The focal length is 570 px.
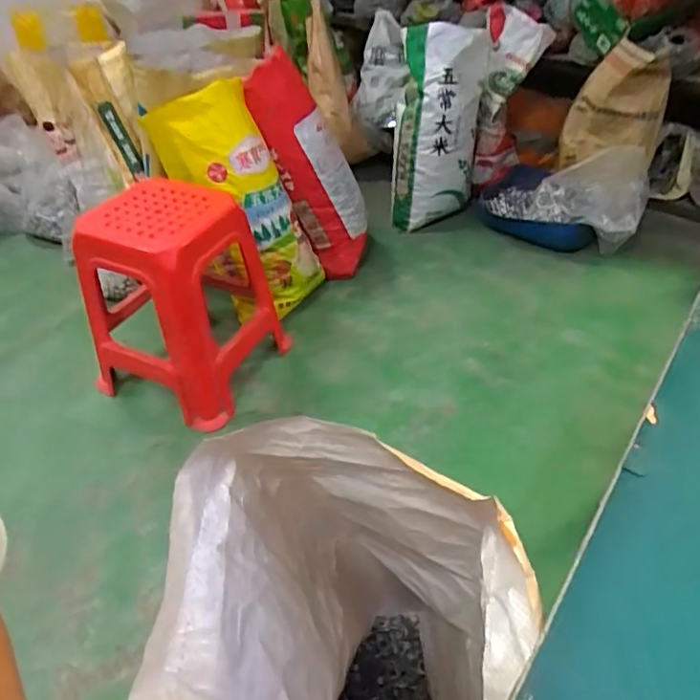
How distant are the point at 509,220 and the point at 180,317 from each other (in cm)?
129.3

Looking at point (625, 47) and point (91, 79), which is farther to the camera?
point (91, 79)

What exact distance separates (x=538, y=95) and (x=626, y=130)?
0.601 m

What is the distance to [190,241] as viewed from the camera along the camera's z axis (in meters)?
1.187

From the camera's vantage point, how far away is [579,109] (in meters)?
2.020

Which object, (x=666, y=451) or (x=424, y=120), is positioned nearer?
(x=666, y=451)

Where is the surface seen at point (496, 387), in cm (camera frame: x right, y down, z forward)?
(40.1, 10.3, 154.7)

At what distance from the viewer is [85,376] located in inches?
62.98

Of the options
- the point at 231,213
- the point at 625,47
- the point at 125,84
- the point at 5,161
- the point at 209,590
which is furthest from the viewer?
the point at 5,161

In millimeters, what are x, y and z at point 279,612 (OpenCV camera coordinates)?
(-65, 244, 526)

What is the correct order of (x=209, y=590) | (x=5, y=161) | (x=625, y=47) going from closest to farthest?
1. (x=209, y=590)
2. (x=625, y=47)
3. (x=5, y=161)

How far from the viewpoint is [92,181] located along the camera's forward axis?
6.414ft

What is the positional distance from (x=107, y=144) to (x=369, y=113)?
1.236 metres

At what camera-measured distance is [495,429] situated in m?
1.367

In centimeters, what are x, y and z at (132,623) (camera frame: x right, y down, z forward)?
(-40.8, 51.2, 106.2)

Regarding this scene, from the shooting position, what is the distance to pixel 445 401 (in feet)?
4.967

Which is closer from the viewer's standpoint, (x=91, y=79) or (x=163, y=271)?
(x=163, y=271)

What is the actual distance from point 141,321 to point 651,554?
1.512 meters

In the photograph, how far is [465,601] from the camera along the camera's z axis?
66.1cm

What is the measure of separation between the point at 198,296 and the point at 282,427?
779mm

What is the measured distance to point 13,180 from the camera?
7.898 ft

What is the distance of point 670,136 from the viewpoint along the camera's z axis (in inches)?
82.21

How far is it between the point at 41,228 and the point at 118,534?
5.129ft
